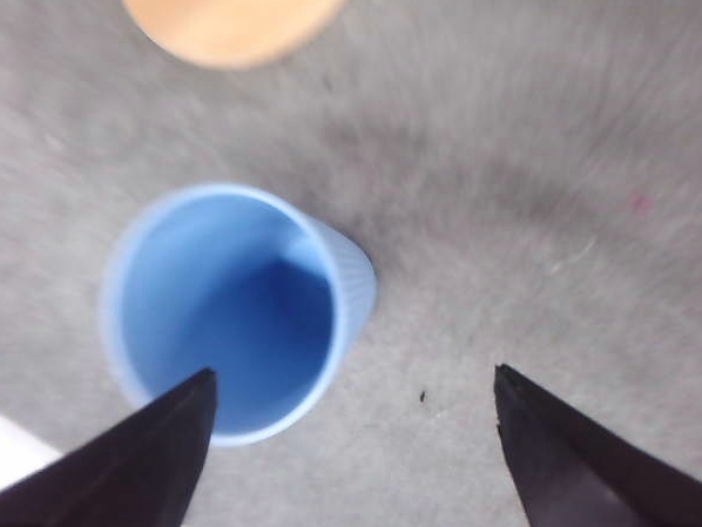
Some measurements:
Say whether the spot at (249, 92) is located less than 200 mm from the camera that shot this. no
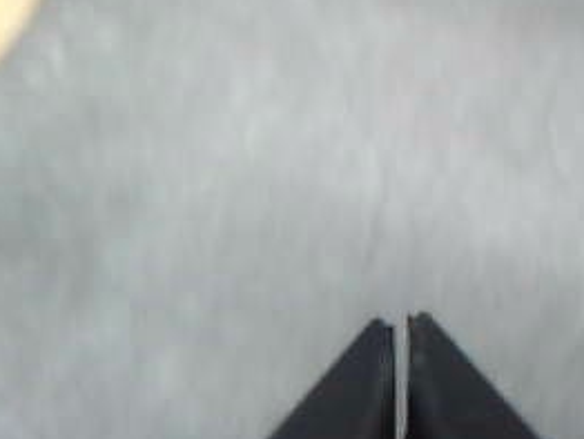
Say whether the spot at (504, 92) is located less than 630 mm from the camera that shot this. yes
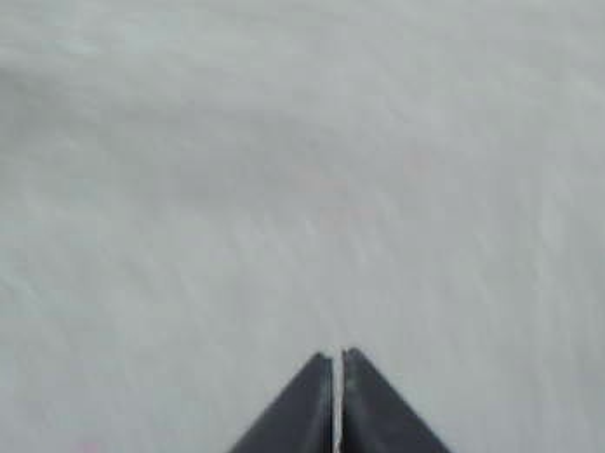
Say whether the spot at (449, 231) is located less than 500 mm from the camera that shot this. yes
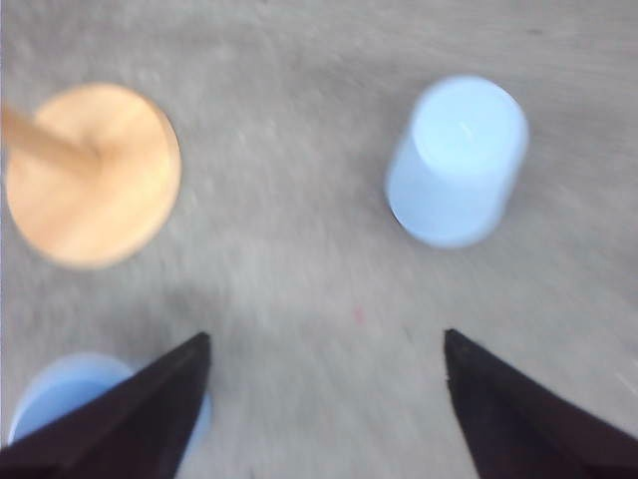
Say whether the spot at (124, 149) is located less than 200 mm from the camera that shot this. no
